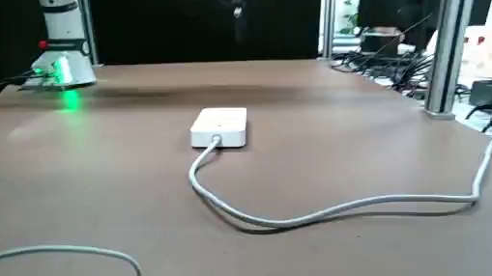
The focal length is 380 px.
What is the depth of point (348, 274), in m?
0.30
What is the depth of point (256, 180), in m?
0.47
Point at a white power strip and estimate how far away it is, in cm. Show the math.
Location: (225, 123)
Edge pixels: (191, 127), (246, 127)
Size in the image = 246 − 191 = 55 px
Physical size ≈ 8.7 cm
Distance = focal length × physical size ÷ size in the image = 380 × 8.7 ÷ 55 = 60.1 cm
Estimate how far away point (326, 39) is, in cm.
180.4
